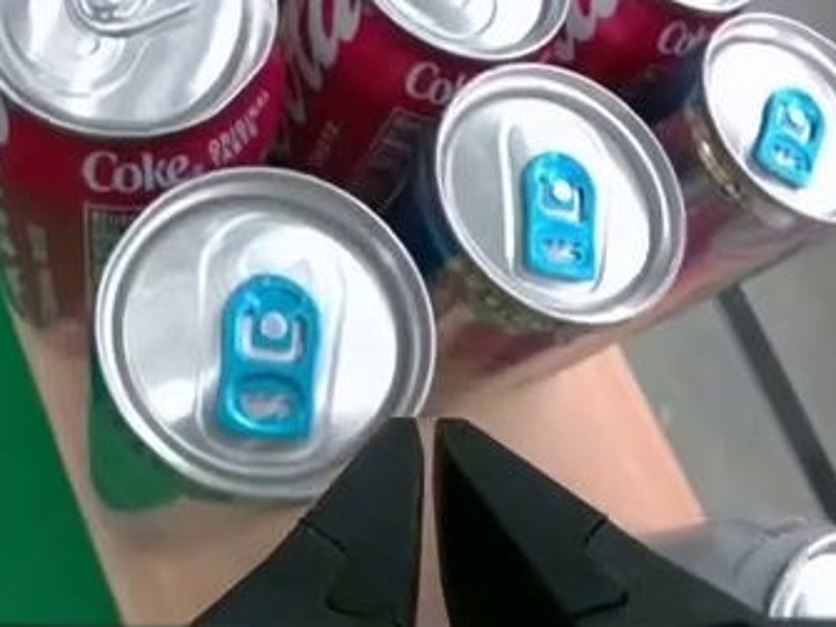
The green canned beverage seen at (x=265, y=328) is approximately 5.2 centimeters in width.
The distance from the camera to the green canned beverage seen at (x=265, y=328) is 12.2 centimeters.
